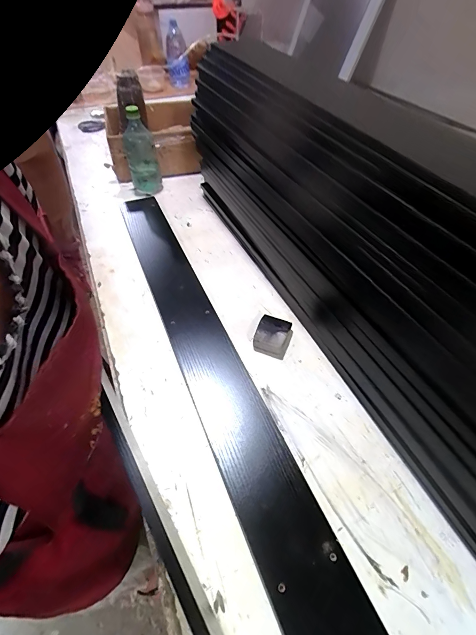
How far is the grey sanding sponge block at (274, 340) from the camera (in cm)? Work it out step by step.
Opposite edges: (279, 318), (266, 355)
Real size ≈ 7.0 cm
Size in pixels = √((279 - 266)² + (355 - 318)²) = 39 px
Focal length ≈ 330 px
Distance from the camera = focal length × real size / size in pixels = 330 × 7.0 / 39 = 59.2 cm
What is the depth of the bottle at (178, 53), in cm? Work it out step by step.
Opposite edges: (171, 18), (181, 88)
Real size ≈ 32.1 cm
Size in pixels = √((181 - 171)² + (88 - 18)²) = 71 px
Distance from the camera = focal length × real size / size in pixels = 330 × 32.1 / 71 = 149.2 cm
